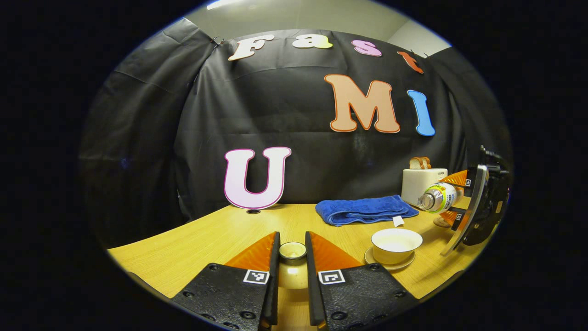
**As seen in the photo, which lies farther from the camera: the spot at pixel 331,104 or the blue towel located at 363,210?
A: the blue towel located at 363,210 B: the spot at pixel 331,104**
B

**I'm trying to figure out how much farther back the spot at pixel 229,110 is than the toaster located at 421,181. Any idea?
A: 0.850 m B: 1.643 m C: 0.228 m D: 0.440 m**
C

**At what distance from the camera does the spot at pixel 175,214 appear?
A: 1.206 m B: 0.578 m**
B

